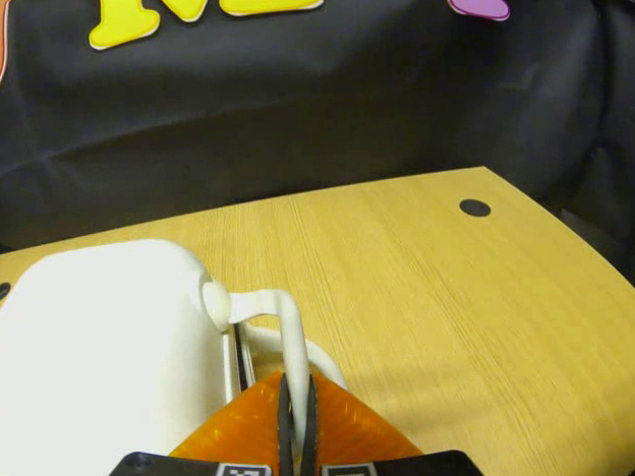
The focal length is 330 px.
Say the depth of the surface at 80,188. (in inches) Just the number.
16.6
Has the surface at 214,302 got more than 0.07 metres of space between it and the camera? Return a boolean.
true
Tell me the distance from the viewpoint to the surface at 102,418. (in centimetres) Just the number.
9.5
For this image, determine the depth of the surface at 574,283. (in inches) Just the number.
12.9
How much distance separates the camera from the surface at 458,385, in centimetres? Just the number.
24.8
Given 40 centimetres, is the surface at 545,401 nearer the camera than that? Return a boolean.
true
